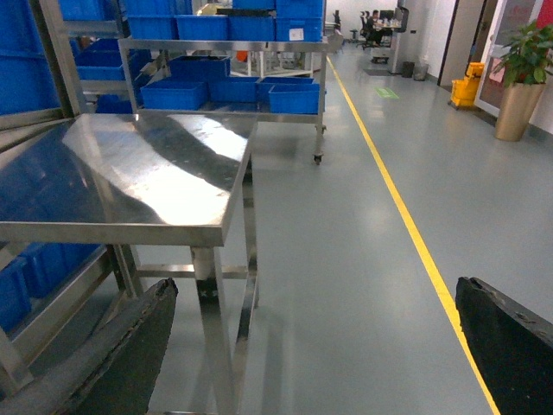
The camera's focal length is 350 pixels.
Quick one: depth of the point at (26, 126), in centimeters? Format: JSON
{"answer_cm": 88.8}

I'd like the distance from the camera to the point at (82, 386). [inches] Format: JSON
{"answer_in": 2.4}

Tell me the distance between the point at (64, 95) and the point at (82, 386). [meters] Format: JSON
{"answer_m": 1.189}

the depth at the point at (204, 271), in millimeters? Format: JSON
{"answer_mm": 569}

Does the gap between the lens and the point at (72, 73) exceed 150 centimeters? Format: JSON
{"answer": false}

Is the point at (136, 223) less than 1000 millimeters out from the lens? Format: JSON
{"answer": true}

